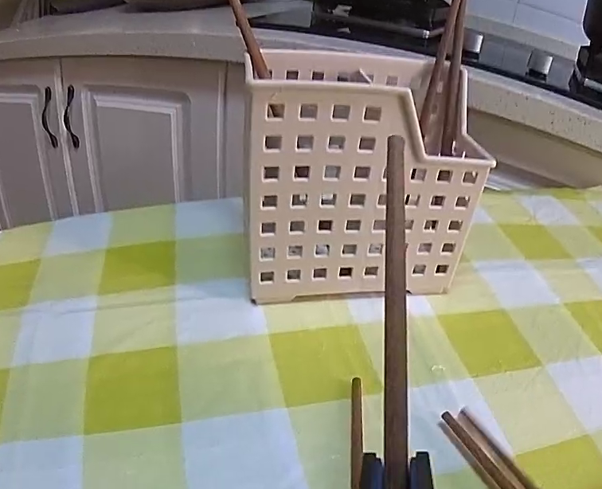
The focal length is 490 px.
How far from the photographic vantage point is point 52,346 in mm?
281

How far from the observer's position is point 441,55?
308 mm

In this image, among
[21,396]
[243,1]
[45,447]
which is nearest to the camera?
[45,447]

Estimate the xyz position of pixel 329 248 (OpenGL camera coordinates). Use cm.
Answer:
(1.7, -0.2, -30.0)

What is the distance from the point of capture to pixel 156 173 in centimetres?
85.9

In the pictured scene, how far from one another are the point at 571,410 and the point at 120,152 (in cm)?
84.2

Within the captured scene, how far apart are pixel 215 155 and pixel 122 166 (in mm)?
221

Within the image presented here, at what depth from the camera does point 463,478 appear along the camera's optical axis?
0.705 feet

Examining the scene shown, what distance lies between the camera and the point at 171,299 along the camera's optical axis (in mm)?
321

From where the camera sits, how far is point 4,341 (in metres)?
0.283

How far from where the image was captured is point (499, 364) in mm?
283

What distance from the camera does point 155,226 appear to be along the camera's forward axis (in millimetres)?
395

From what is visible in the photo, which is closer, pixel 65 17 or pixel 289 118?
pixel 289 118

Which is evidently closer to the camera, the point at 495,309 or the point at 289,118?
the point at 289,118

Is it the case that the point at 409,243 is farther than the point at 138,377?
Yes

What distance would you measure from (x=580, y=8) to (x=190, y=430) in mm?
1140

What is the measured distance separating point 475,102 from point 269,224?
15.06 inches

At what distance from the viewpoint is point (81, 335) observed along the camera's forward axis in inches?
11.42

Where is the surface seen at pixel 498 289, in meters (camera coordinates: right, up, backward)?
(0.149, -0.031, -0.349)

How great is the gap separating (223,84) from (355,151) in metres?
0.511

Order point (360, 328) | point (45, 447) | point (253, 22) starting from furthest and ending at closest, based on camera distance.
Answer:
1. point (253, 22)
2. point (360, 328)
3. point (45, 447)

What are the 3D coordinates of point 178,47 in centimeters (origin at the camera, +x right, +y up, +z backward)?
(-19.1, 29.9, -68.4)

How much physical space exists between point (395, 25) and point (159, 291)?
2.078 feet
